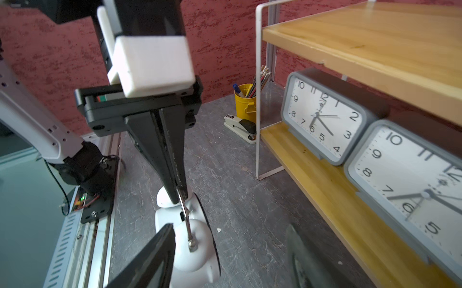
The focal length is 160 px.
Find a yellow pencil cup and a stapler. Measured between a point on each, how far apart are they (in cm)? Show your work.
Yellow pencil cup: at (246, 104), depth ≈ 52.9 cm
Stapler: at (242, 127), depth ≈ 53.7 cm
Gap in the image plane ≈ 7.0 cm
Depth gap = 53.7 - 52.9 = 0.8 cm
Straight-line distance = sqrt(gap in the image plane^2 + depth gap^2) = sqrt(7.0^2 + 0.8^2) = 7.0 cm
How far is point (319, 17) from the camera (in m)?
0.224
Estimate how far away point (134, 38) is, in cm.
6.6
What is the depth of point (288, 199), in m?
0.399
